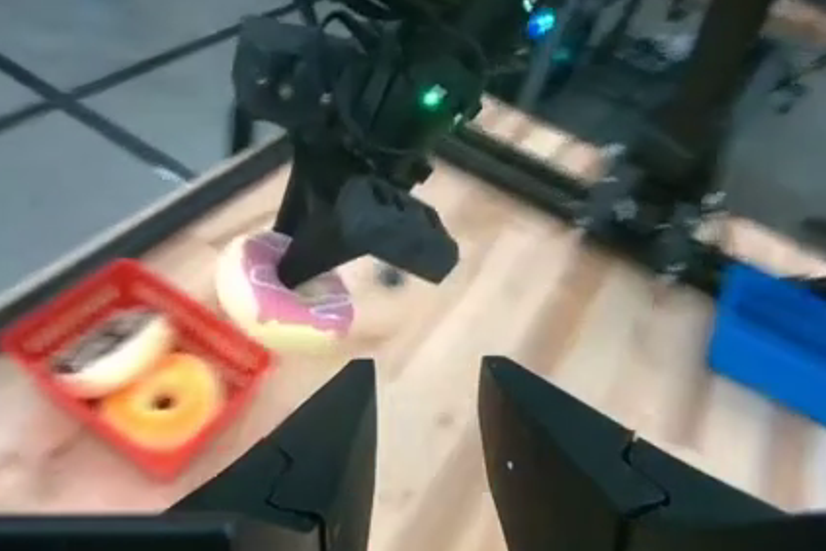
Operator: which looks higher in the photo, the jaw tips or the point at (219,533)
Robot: In the photo, the jaw tips appear higher than the point at (219,533).
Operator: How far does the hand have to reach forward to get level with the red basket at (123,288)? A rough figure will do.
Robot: 35 centimetres forward.
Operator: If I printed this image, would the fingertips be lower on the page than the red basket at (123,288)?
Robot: Yes.
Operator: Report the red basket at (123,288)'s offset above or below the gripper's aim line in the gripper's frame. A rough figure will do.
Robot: It's 12 centimetres down.
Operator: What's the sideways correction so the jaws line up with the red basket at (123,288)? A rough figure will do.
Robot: About 20 centimetres left.
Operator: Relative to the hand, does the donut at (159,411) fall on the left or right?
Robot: Left, as far as I can tell.
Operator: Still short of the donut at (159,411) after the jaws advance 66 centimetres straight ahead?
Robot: no
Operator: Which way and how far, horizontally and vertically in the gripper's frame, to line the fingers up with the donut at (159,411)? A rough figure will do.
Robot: Move the gripper 16 centimetres left and 18 centimetres down.
